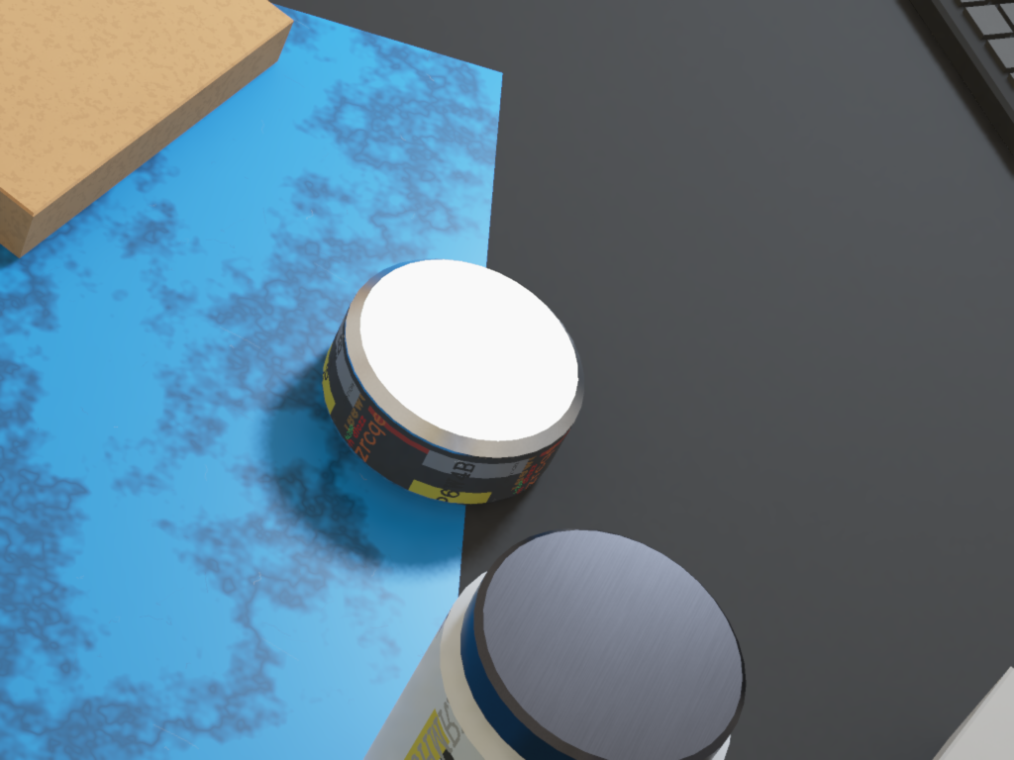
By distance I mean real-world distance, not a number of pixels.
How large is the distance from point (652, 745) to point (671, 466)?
264 millimetres

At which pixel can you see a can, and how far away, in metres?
[452, 381], 0.945 metres

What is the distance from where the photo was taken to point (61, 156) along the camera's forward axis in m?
0.965

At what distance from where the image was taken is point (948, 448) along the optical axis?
105.8cm

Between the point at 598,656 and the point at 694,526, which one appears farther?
the point at 694,526

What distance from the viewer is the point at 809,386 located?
1053 mm

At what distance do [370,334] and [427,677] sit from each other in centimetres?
19.5

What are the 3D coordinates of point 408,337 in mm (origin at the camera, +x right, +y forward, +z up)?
(-33, 951, 14)

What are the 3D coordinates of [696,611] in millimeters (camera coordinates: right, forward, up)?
(52, 784, -63)

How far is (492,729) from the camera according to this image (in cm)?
75.5

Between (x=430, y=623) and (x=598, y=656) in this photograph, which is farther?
(x=430, y=623)

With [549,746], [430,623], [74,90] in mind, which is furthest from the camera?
[74,90]

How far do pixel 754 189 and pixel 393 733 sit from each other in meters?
0.379

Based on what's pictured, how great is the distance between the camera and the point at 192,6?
1.032 m

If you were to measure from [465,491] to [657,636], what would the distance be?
186 millimetres

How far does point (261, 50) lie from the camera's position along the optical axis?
103.8 centimetres

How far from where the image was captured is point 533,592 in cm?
76.8

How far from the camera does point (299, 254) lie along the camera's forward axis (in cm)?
100.6
